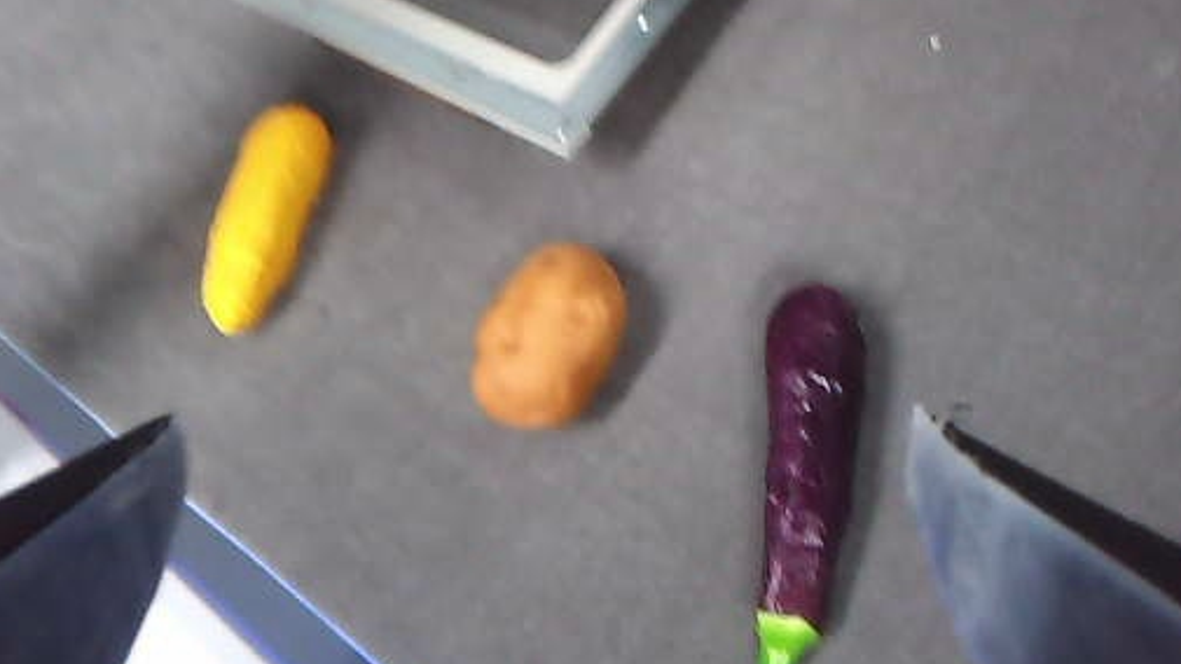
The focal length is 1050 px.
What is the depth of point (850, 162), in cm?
52.8
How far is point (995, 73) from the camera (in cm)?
52.6
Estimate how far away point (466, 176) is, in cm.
59.0
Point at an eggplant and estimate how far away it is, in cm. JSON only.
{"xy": [812, 445], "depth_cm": 43.7}
